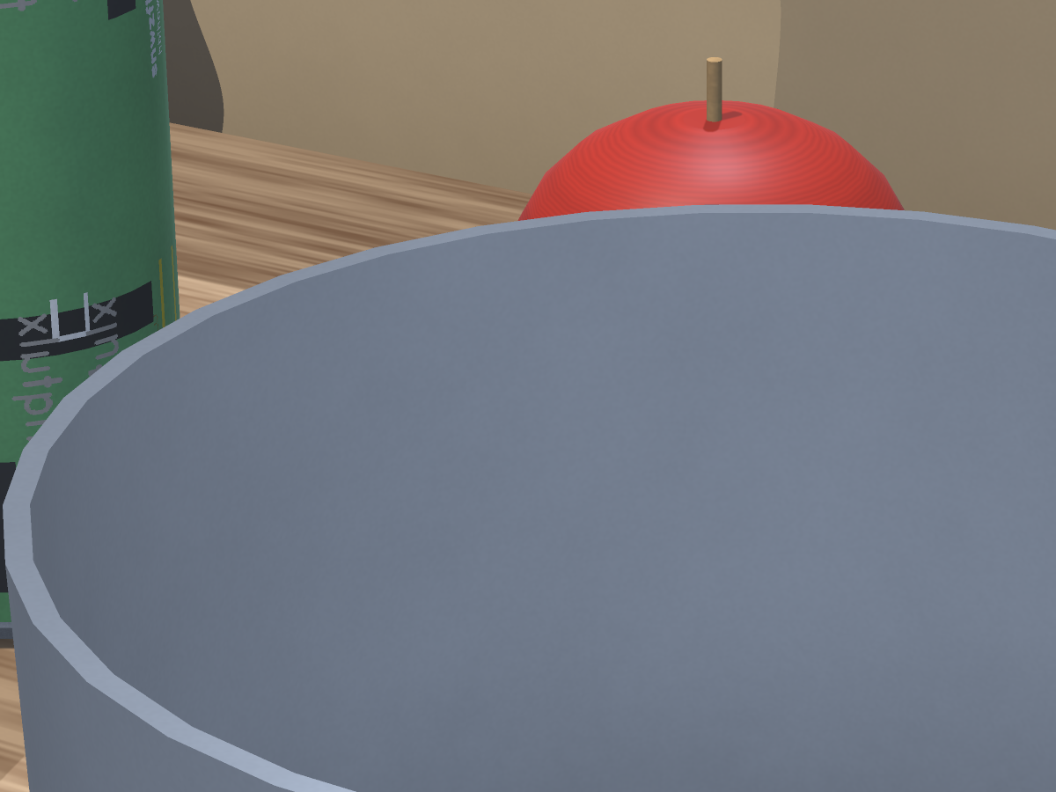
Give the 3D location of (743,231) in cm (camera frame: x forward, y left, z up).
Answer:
(51.3, -2.8, 2.2)

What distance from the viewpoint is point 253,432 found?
493mm

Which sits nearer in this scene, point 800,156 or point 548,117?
point 800,156

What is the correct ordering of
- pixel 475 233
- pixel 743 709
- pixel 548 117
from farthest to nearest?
pixel 548 117 > pixel 743 709 > pixel 475 233

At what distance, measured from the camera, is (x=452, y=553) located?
20.49 inches

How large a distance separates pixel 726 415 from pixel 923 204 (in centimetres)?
22.8

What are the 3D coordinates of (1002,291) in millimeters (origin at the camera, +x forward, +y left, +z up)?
(508, -61, 14)

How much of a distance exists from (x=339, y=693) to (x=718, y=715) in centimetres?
5.6

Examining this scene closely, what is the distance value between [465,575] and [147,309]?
3.94 inches

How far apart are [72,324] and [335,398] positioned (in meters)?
0.100

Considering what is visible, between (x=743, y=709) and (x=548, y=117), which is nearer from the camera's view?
(x=743, y=709)

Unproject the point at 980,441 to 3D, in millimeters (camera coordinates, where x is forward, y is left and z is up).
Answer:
(517, -60, -6)

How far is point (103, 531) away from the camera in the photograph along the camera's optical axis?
46.7 cm

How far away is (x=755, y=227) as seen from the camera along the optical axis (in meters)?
0.513

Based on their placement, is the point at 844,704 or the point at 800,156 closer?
the point at 844,704

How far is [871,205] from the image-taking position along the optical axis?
630 millimetres

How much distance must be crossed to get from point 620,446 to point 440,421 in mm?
26

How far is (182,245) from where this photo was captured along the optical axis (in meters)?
0.765

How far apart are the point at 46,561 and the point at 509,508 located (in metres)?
0.094

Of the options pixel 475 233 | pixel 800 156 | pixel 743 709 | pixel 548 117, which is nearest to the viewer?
pixel 475 233

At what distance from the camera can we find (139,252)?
0.596 m

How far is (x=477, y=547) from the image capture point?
20.55 inches

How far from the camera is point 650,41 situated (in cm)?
76.1
